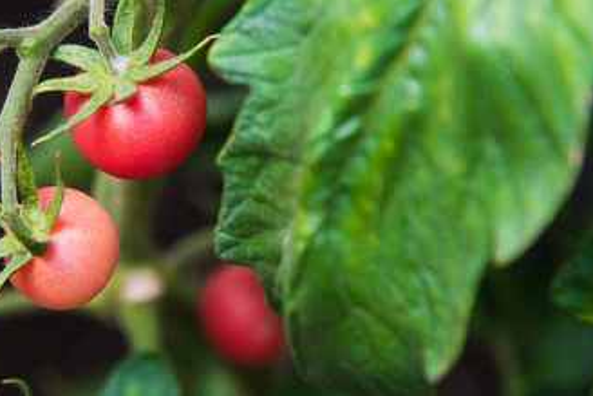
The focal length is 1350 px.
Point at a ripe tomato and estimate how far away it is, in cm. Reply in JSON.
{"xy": [143, 125], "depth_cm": 23.8}
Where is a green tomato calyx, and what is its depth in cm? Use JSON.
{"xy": [114, 53], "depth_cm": 23.7}
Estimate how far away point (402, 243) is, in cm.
21.4
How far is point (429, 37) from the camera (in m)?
0.212
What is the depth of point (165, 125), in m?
0.240
